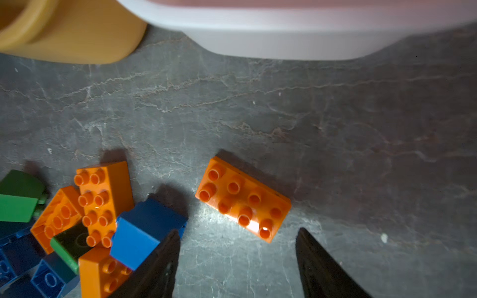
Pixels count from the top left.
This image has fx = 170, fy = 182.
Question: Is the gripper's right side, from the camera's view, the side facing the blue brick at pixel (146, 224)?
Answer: no

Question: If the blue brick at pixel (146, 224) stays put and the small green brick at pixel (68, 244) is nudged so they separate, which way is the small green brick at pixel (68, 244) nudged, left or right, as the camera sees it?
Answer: left

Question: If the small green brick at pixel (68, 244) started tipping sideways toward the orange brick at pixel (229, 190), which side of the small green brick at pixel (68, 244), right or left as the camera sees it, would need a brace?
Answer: right

